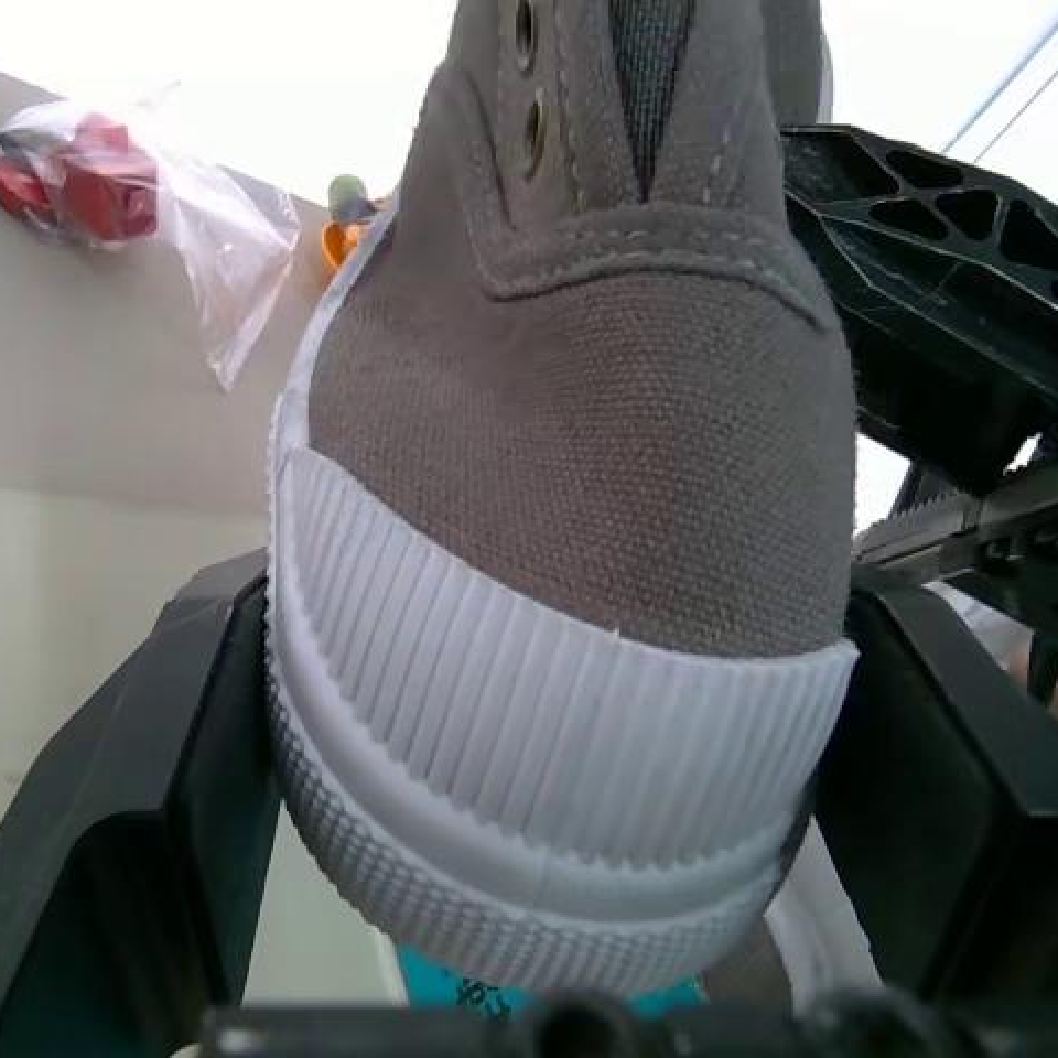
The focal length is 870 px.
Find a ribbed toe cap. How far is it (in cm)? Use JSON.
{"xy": [563, 728], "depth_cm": 6.1}
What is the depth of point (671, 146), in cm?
6.8
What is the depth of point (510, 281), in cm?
7.3
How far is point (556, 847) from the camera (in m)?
0.063
